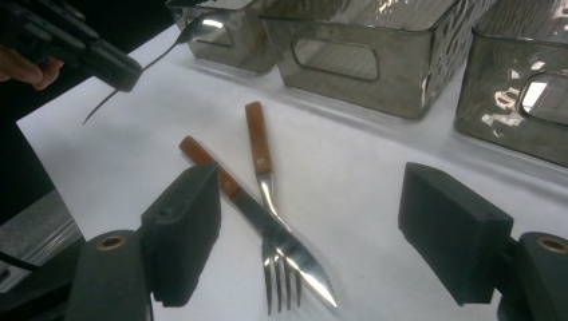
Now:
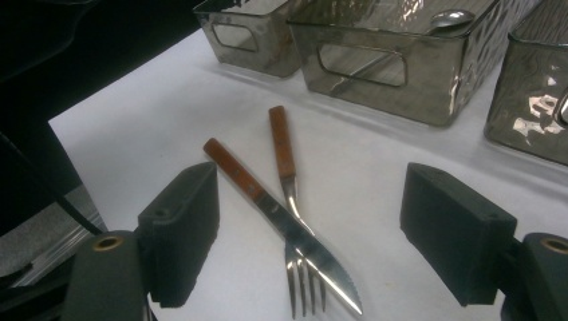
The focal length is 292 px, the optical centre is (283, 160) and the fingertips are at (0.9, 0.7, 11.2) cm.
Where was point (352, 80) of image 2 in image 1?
[328, 75]
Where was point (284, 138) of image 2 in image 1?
[261, 134]
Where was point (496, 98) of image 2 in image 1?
[463, 91]
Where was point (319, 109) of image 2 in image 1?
[295, 104]
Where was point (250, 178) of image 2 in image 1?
[227, 175]
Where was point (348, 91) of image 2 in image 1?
[324, 86]
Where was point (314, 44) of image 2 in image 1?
[288, 39]
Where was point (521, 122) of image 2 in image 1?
[488, 114]
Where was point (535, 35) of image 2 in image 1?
[498, 29]
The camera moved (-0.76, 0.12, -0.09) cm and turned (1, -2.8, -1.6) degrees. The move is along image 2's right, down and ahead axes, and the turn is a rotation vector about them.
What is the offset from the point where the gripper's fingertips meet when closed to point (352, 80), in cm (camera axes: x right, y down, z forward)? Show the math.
Match in image 1: (328, 75)
Lens distortion: small
With the camera's turn undone = (328, 75) rotated by (-1, 2.8, 1.6) degrees = (345, 81)
Shift in x = 345 − 352 = -7 px, too small to triangulate
Depth by eye ≈ 25.6 cm
Right of the camera = (x − centre x) × depth ÷ focal length = (352 − 283) × 25.6 ÷ 292 = 6.0 cm
Down from the camera = (y − centre y) × depth ÷ focal length = (80 − 160) × 25.6 ÷ 292 = -7.0 cm
From the fingertips = (right, down, depth) − fingertips = (6.0, -7.0, 25.6) − (0.9, 0.7, 11.2) = (5.1, -7.7, 14.4) cm
Would closing now pinch that exact spot? no
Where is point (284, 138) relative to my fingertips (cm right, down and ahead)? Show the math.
Match in image 1: (261, 134)
Lens distortion: small
With the camera's turn undone = (261, 134) rotated by (-1, 2.8, 1.6) degrees = (276, 139)
Shift in x = 276 − 284 = -8 px, too small to triangulate
Depth by eye ≈ 25.7 cm
Right of the camera = (x − centre x) × depth ÷ focal length = (284 − 283) × 25.7 ÷ 292 = 0.1 cm
Down from the camera = (y − centre y) × depth ÷ focal length = (138 − 160) × 25.7 ÷ 292 = -1.9 cm
From the fingertips = (right, down, depth) − fingertips = (0.1, -1.9, 25.7) − (0.9, 0.7, 11.2) = (-0.8, -2.6, 14.5) cm
Would closing now pinch that exact spot? no
